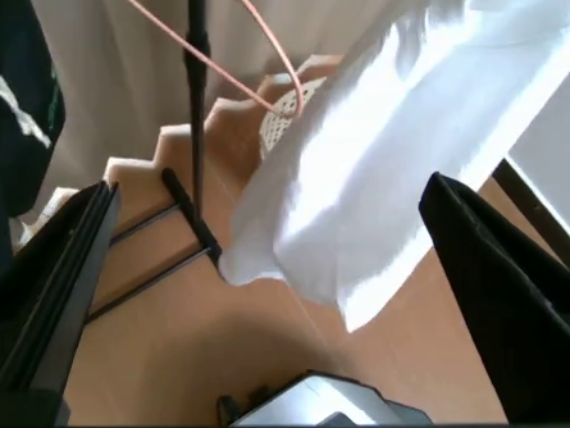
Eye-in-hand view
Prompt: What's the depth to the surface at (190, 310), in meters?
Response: 1.187

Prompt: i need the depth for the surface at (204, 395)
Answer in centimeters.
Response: 111.9

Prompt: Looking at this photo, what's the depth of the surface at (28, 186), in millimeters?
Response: 566

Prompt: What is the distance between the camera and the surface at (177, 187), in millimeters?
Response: 1279

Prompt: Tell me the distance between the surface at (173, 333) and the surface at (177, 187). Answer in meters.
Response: 0.437

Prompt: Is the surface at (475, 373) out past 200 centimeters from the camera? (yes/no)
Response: No

